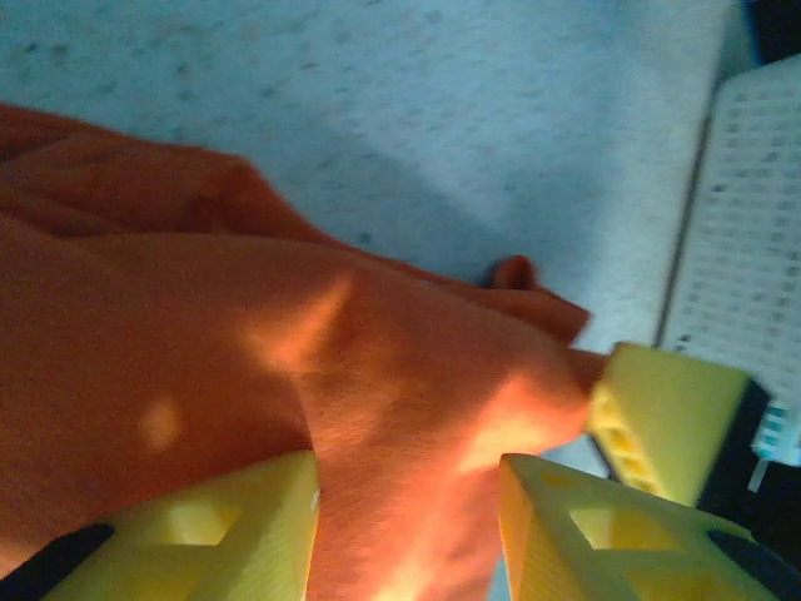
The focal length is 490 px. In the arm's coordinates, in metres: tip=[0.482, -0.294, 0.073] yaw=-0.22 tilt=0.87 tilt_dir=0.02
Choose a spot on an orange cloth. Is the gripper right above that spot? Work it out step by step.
Orange cloth: at (193, 337)
Going straight down, the gripper lands at: (336, 439)
Offset right in the image: about -0.025 m
Offset up in the image: about 0.029 m
Image right, in the arm's axes = (cos(yaw), sin(yaw)) = (cos(-0.22), sin(-0.22)) = (0.976, -0.218)
Image up, in the arm's axes = (-sin(yaw), cos(yaw)) = (0.218, 0.976)
Move = offset right * image right + offset up * image up = -0.025 * (0.976, -0.218) + 0.029 * (0.218, 0.976) = (-0.018, 0.034) m
Goal = tip + move = (0.482, -0.294) + (-0.018, 0.034) = (0.464, -0.260) m
Length of the move = sqrt((-0.018)^2 + 0.034^2) = 0.038 m
Lined up (within 0.02 m)? 0.038 >= 0.02, so no
